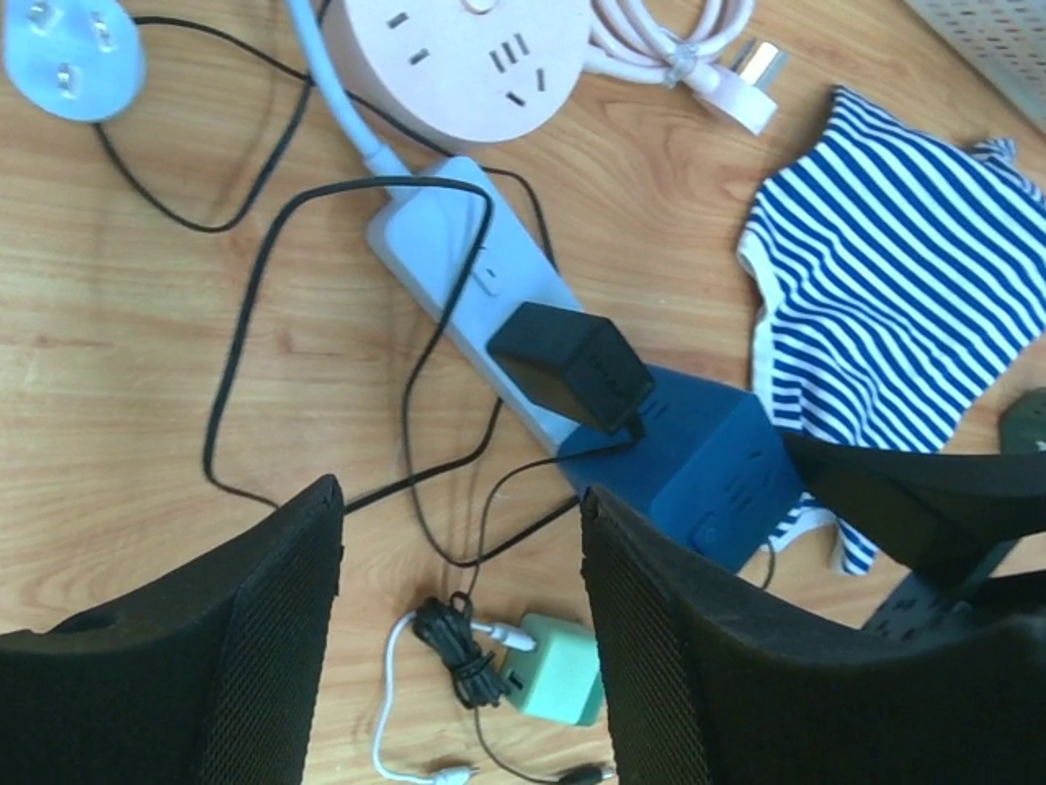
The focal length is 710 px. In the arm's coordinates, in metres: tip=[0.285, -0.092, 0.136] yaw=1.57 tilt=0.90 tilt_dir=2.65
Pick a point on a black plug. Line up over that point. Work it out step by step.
Black plug: at (563, 352)
Where the gripper would land: (288, 414)
Offset right in the picture ≈ 0.068 m
Offset up in the picture ≈ 0.026 m
Picture right, in the arm's axes = (cos(yaw), sin(yaw)) = (cos(1.57), sin(1.57)) = (0.001, 1.000)
Picture up, in the arm's axes = (-sin(yaw), cos(yaw)) = (-1.000, 0.001)
Move = offset right × picture right + offset up × picture up = 0.068 × (0.001, 1.000) + 0.026 × (-1.000, 0.001) = (-0.026, 0.068) m
Goal = tip + move = (0.285, -0.092) + (-0.026, 0.068) = (0.259, -0.024) m
Length of the move = √((-0.026)² + 0.068²) = 0.073 m
Lined up before the move (within 0.02 m)? 0.073 ≥ 0.02, so no
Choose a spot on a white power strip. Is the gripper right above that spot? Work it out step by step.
White power strip: at (422, 228)
Where the gripper would land: (288, 414)
Offset right in the picture ≈ 0.039 m
Offset up in the picture ≈ 0.067 m
Picture right, in the arm's axes = (cos(yaw), sin(yaw)) = (cos(1.57), sin(1.57)) = (0.001, 1.000)
Picture up, in the arm's axes = (-sin(yaw), cos(yaw)) = (-1.000, 0.001)
Move = offset right × picture right + offset up × picture up = 0.039 × (0.001, 1.000) + 0.067 × (-1.000, 0.001) = (-0.067, 0.039) m
Goal = tip + move = (0.285, -0.092) + (-0.067, 0.039) = (0.218, -0.053) m
Length of the move = √((-0.067)² + 0.039²) = 0.078 m
Lined up (within 0.02 m)? 0.078 ≥ 0.02, so no
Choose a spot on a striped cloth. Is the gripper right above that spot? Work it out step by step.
Striped cloth: at (909, 252)
Where the gripper would land: (288, 414)
Offset right in the picture ≈ 0.351 m
Offset up in the picture ≈ 0.078 m
Picture right, in the arm's axes = (cos(yaw), sin(yaw)) = (cos(1.57), sin(1.57)) = (0.001, 1.000)
Picture up, in the arm's axes = (-sin(yaw), cos(yaw)) = (-1.000, 0.001)
Move = offset right × picture right + offset up × picture up = 0.351 × (0.001, 1.000) + 0.078 × (-1.000, 0.001) = (-0.078, 0.351) m
Goal = tip + move = (0.285, -0.092) + (-0.078, 0.351) = (0.207, 0.259) m
Length of the move = √((-0.078)² + 0.351²) = 0.360 m
Lined up (within 0.02 m)? 0.360 ≥ 0.02, so no
